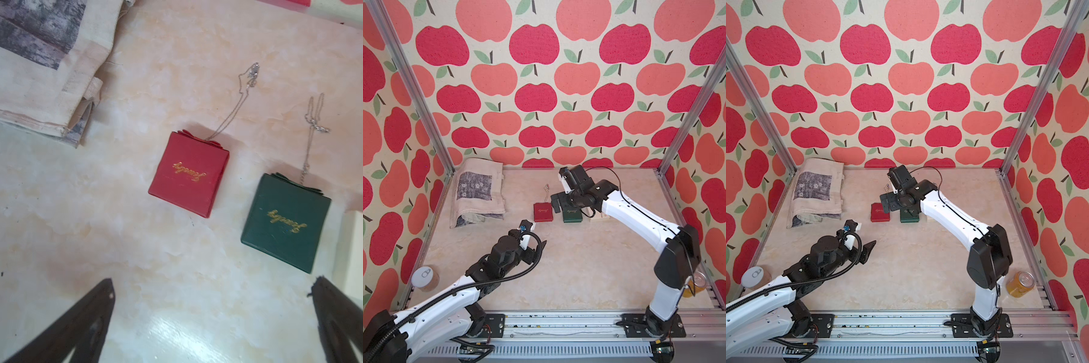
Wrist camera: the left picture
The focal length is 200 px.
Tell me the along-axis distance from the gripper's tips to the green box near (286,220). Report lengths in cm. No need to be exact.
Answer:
About 13 cm.
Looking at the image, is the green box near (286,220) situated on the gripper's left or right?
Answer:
Right, no doubt.
